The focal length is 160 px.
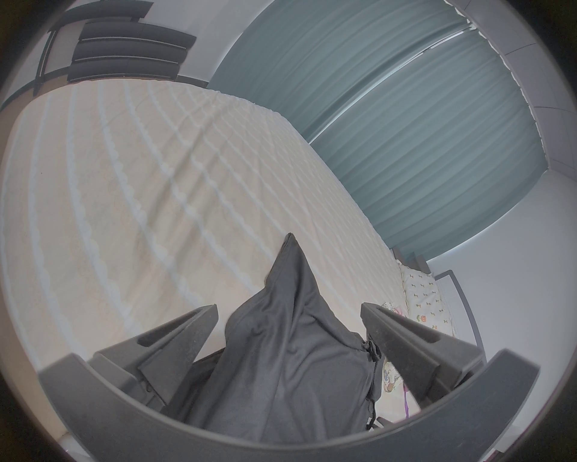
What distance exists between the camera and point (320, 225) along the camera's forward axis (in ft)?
1.668

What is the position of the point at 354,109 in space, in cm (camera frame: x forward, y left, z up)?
(108.2, -58.3, 105.1)

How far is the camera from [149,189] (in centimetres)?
18.4

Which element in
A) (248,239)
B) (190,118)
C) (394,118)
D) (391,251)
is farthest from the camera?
(391,251)

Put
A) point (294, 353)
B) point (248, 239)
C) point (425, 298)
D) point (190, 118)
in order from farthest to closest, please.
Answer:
point (425, 298) > point (190, 118) > point (248, 239) > point (294, 353)

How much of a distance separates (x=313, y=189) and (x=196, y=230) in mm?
512

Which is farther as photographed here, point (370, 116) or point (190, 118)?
point (370, 116)

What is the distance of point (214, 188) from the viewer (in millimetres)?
278

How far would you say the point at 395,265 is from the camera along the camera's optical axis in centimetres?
112.5

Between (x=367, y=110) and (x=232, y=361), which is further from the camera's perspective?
(x=367, y=110)

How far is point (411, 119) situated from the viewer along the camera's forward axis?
92.2 cm

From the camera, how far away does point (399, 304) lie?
2.495 feet

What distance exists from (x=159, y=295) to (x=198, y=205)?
152 millimetres

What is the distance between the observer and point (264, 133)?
0.598m

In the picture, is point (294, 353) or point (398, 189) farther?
point (398, 189)

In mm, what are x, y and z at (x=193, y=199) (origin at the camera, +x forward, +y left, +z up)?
(235, 158, 52)

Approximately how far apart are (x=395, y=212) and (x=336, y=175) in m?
0.700

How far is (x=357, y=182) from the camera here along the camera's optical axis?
1383mm

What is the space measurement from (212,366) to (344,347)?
0.289 metres

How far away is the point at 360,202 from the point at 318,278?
133.3cm

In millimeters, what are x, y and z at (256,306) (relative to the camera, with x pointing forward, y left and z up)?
(215, 47, -112)

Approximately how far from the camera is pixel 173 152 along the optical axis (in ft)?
0.793

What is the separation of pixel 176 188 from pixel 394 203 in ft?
5.409
